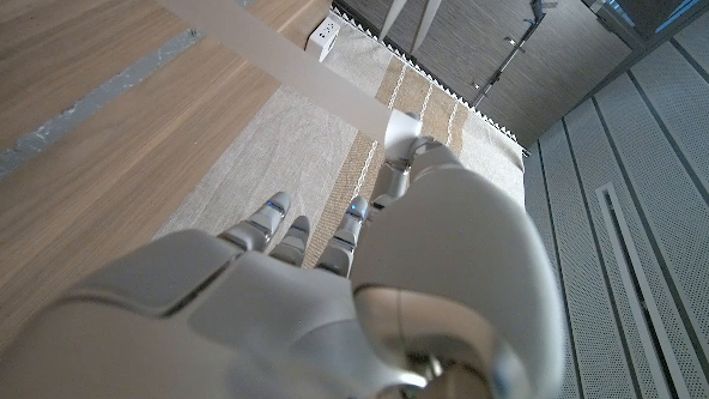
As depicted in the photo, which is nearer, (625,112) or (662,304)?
(662,304)

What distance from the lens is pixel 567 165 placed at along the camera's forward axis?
1.760 meters

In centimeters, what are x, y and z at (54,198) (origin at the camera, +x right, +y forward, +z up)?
(-25.2, 23.5, 0.1)

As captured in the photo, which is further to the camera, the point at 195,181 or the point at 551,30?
the point at 551,30

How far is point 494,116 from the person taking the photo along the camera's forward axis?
2.066 meters

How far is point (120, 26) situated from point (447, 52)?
2033 millimetres

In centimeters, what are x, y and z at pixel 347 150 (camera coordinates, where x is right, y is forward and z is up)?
(-1.5, 68.8, 11.6)

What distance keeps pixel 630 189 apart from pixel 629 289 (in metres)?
0.502

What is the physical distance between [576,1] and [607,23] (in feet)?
0.784

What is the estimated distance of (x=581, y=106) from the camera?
1909mm

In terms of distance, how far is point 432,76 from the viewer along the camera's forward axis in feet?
3.346

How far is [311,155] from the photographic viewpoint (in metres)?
0.636

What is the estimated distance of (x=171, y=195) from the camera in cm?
43.3

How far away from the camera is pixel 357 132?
72.7 centimetres

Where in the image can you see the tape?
(276, 54)

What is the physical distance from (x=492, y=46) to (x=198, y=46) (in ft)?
6.653

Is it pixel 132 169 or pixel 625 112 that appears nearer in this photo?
pixel 132 169

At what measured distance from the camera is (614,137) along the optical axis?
1.534 meters
